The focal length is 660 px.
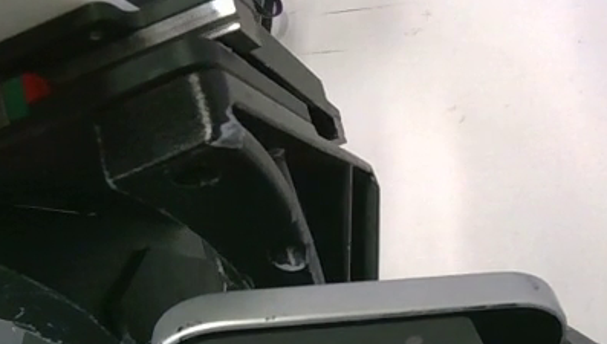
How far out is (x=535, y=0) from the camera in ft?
1.609

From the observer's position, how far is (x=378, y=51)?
0.502 metres

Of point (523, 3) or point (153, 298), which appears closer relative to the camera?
point (153, 298)

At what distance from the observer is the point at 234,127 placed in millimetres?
111

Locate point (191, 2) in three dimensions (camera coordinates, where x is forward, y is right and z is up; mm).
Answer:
(118, -18, 28)

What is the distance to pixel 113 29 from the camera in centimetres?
11.7

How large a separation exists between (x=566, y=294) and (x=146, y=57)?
319 mm

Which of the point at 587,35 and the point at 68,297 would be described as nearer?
the point at 68,297

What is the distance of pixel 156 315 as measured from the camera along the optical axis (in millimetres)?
166

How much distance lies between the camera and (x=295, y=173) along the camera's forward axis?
15.8 centimetres

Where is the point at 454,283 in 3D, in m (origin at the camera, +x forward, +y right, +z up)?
(0.112, 0.026, -0.019)

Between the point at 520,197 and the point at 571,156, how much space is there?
4.4cm

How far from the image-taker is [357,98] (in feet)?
1.579

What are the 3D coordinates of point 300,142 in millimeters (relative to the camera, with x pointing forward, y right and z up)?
(149, 0, 6)

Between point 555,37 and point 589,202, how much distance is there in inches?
5.40

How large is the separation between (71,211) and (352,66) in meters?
0.374

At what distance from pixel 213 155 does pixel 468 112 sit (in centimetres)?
36.5

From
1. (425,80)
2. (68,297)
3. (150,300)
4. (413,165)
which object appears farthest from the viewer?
(425,80)

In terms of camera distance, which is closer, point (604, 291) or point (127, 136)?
point (127, 136)

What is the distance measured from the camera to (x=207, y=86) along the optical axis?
11.2cm

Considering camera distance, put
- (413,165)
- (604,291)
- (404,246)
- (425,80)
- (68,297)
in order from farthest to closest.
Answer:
(425,80) → (413,165) → (404,246) → (604,291) → (68,297)

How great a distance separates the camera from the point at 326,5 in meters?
0.541

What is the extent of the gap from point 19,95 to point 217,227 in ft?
0.133
